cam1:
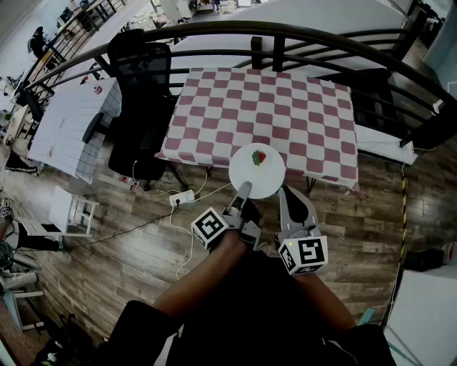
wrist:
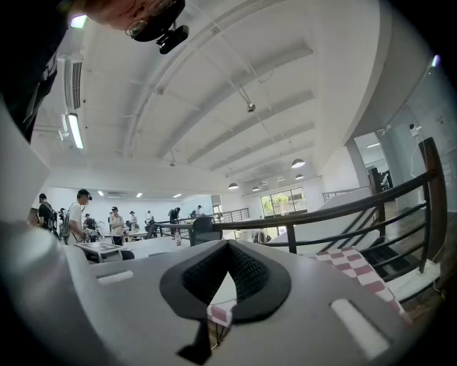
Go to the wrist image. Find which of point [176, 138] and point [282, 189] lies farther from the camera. point [282, 189]
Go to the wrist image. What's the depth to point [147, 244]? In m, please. 1.29 m
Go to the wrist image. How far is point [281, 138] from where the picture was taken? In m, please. 3.67 m
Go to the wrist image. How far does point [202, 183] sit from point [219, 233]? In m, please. 4.00 m
